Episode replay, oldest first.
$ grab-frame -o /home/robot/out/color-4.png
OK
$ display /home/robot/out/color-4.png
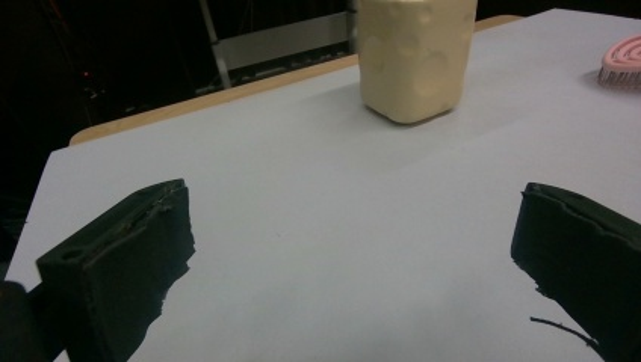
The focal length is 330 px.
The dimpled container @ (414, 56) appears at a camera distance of 27 cm.
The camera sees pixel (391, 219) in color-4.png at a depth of 22 cm.
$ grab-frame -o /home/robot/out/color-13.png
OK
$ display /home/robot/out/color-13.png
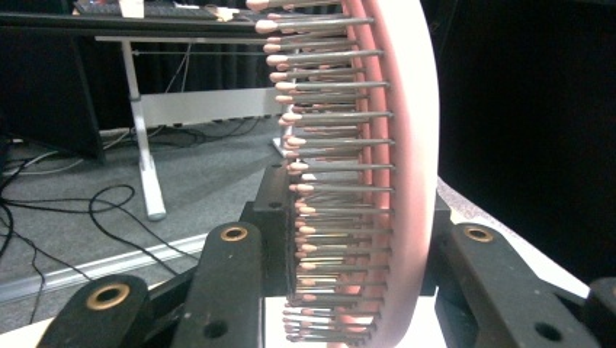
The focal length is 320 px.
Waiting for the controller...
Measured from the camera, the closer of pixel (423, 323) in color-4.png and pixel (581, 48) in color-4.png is pixel (423, 323) in color-4.png.
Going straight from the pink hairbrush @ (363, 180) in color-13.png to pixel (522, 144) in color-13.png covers 132 cm.
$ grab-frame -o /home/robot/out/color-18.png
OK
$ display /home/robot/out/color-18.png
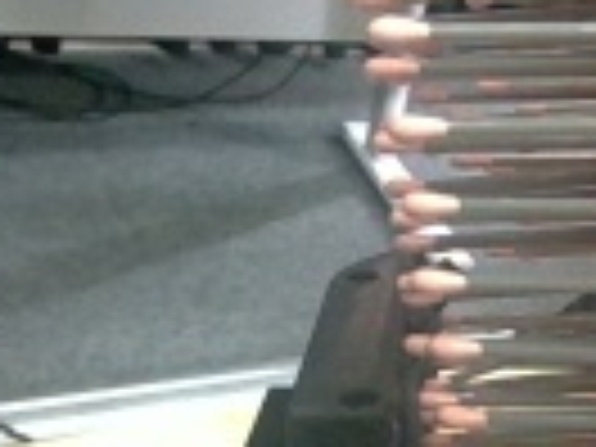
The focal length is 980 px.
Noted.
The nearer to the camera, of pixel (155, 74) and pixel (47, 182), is pixel (47, 182).
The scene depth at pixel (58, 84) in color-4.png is 111 cm.
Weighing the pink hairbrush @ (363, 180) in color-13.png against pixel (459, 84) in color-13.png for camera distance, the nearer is the pink hairbrush @ (363, 180) in color-13.png.
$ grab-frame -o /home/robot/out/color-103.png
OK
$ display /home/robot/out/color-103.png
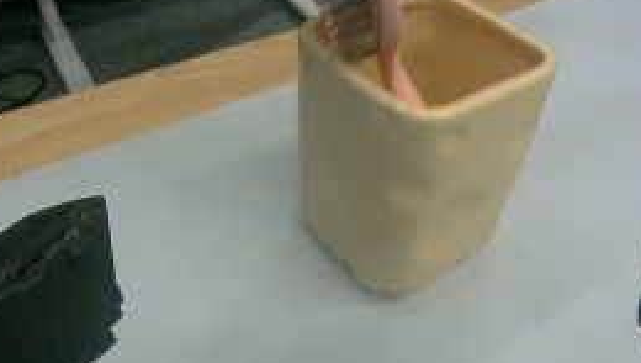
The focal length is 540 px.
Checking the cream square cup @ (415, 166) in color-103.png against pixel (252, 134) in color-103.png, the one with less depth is the cream square cup @ (415, 166) in color-103.png.
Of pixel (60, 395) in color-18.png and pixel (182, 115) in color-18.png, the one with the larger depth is pixel (182, 115) in color-18.png.
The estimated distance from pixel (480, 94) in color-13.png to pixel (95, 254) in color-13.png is 159 cm.
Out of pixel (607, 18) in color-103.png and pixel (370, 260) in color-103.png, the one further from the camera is pixel (607, 18) in color-103.png.
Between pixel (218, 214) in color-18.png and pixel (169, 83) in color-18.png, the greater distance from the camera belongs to pixel (169, 83) in color-18.png.
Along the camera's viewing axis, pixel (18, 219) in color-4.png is 122 cm out.
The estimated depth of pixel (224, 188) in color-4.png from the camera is 27 cm.
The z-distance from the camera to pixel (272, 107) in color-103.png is 36 cm.
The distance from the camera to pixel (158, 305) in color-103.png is 25 cm.
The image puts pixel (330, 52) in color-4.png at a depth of 185 cm.
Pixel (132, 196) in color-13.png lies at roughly 141 cm from the camera.
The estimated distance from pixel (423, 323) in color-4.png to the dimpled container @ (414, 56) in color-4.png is 21 cm.
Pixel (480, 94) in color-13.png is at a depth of 125 cm.
